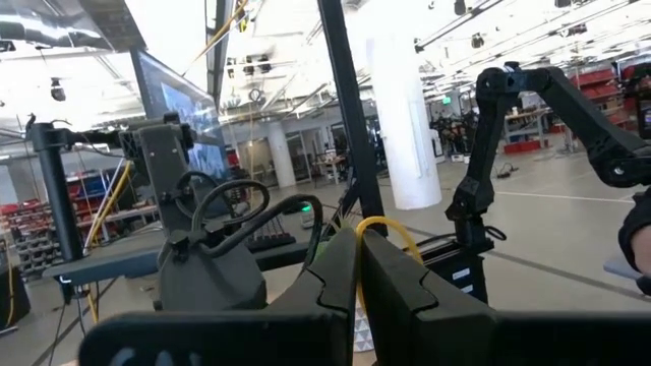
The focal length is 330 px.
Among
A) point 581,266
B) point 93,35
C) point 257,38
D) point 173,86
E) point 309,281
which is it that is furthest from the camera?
point 257,38

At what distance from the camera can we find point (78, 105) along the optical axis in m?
4.15

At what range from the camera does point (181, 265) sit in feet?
0.71

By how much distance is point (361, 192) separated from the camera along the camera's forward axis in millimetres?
642

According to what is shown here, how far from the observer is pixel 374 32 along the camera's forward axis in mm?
3849

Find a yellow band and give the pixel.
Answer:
(381, 229)

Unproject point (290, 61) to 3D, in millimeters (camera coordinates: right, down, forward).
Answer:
(-576, -1897, 5005)

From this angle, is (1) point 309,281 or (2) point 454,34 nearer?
(1) point 309,281

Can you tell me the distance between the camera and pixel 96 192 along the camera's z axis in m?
4.34

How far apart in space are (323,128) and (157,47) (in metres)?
2.50

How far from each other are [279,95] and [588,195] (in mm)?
4175

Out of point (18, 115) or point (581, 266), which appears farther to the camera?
point (18, 115)

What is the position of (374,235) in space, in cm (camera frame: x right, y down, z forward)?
(1.4, 1.5, 10.0)

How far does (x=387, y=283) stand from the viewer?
7.4 centimetres

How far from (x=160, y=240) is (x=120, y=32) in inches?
142.47

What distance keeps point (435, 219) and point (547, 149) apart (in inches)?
150.15

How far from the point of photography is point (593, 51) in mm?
5130

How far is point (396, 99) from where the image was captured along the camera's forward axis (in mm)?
3920
